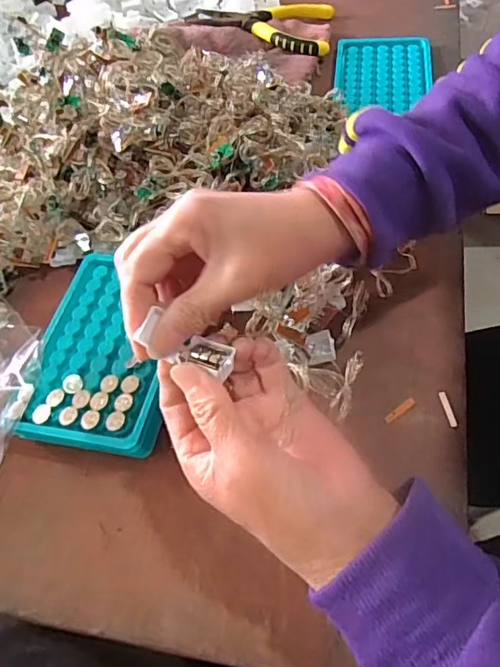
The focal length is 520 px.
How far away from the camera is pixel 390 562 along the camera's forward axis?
0.245m

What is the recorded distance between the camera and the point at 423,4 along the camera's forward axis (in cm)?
52.3

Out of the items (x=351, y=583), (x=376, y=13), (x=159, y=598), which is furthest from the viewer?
(x=376, y=13)

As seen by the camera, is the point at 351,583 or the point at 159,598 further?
the point at 159,598

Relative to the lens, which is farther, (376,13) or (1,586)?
(376,13)

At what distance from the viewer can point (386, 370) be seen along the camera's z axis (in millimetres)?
342

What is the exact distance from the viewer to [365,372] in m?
0.343

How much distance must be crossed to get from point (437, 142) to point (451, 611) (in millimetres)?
221

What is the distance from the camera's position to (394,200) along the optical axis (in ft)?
0.873

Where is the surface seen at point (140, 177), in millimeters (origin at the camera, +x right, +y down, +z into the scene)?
(-82, -120, 389)

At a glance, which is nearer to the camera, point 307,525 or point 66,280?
point 307,525

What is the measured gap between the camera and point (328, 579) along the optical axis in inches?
9.98

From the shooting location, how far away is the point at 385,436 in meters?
0.327

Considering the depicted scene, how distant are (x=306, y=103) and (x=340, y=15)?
0.182m

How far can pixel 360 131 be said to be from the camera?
0.930ft

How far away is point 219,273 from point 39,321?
0.729 ft

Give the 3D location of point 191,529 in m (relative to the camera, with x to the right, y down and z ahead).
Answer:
(-0.030, 0.108, 0.336)

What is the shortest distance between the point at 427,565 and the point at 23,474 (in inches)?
9.95

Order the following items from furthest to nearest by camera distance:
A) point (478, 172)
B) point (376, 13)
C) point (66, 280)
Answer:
point (376, 13) > point (66, 280) > point (478, 172)

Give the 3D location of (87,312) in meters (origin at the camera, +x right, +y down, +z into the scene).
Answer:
(-0.114, -0.019, 0.393)

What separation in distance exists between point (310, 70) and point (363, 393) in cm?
33.8

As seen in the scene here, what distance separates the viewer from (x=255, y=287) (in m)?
0.256

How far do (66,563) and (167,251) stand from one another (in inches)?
7.82
